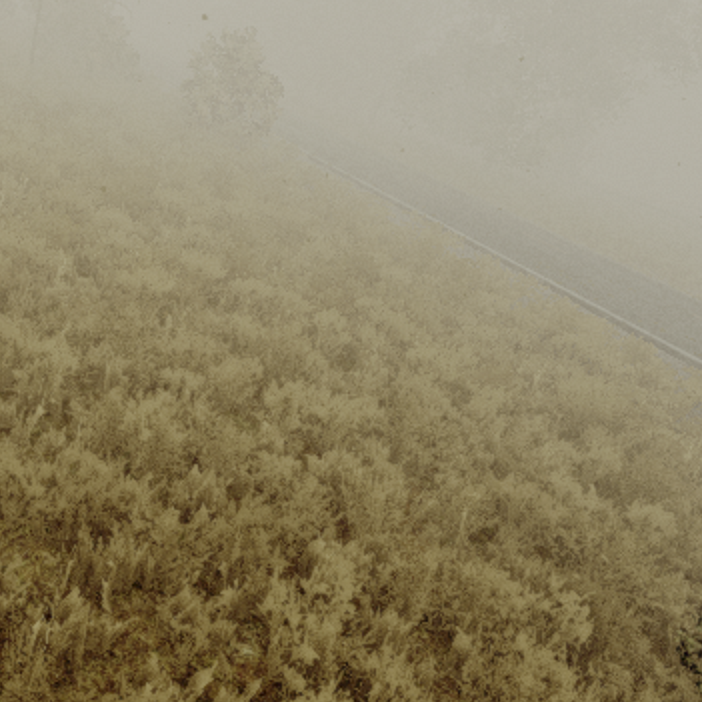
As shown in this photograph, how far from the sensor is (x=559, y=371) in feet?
33.6

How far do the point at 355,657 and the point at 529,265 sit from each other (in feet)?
44.4

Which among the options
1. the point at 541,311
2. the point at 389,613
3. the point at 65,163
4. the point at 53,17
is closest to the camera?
the point at 389,613

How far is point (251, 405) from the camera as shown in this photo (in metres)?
6.65

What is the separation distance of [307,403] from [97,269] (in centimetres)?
351

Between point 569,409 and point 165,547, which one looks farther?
point 569,409

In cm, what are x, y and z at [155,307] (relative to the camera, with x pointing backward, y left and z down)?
(-683, 218, -49)

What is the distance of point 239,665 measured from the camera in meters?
4.04

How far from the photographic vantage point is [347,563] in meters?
4.67

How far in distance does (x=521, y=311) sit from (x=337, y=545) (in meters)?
7.48

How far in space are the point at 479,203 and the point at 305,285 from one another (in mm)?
15605

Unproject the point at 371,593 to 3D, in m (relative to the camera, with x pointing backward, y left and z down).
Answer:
(-4.91, -0.10, 1.71)

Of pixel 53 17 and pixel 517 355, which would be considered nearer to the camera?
pixel 517 355

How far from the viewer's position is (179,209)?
1084 centimetres

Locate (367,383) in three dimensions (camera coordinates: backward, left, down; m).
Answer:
(-7.33, -0.13, 0.32)

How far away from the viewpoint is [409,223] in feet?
54.7

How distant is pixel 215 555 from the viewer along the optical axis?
14.6 ft

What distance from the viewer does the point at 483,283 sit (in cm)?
1323

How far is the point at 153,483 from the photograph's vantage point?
197 inches

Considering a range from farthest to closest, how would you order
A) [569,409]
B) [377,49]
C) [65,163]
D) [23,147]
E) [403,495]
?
[377,49]
[65,163]
[23,147]
[569,409]
[403,495]

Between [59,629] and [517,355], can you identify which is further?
[517,355]
